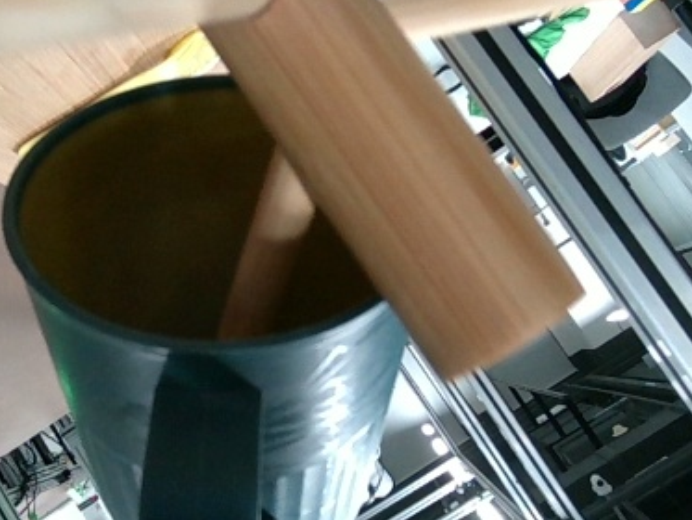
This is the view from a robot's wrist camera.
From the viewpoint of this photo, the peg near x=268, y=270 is 12.9 centimetres away.
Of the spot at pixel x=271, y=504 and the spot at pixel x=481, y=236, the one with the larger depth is the spot at pixel x=271, y=504.
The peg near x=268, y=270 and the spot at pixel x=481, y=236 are 4.4 centimetres apart.
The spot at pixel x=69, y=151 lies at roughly 13.8 centimetres from the camera.
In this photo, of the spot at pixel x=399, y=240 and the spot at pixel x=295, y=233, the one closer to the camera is the spot at pixel x=399, y=240.
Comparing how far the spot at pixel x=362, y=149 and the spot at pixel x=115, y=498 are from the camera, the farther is the spot at pixel x=115, y=498.
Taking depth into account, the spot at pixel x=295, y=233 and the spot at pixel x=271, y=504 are 5.2 centimetres apart.
